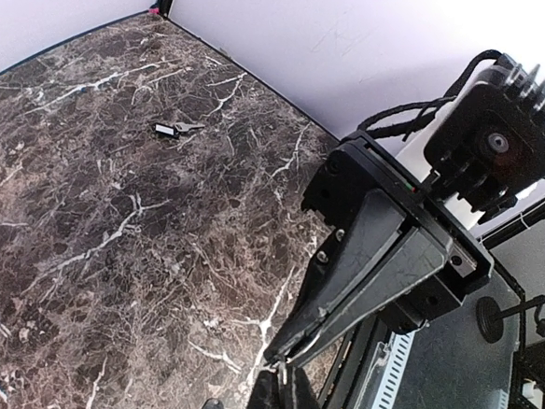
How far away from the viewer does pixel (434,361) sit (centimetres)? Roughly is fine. around 46cm
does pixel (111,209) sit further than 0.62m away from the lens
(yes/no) no
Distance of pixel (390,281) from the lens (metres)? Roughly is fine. around 0.12m
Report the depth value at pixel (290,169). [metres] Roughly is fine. around 0.55m
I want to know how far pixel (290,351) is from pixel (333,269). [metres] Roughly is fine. around 0.03m
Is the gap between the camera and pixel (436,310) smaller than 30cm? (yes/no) yes
